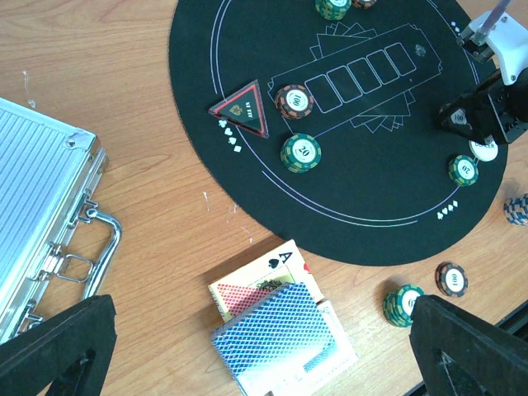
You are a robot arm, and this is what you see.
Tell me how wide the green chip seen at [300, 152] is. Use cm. Roughly 4.4 cm.
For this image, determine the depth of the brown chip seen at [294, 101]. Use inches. About 14.4 in.
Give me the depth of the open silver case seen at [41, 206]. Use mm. I'd estimate 229 mm.
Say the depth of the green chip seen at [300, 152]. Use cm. 34.9 cm, roughly.
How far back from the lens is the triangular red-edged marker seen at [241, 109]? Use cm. Depth: 35.7 cm.
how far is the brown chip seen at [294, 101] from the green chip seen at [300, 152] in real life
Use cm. Straight line: 6.4 cm.
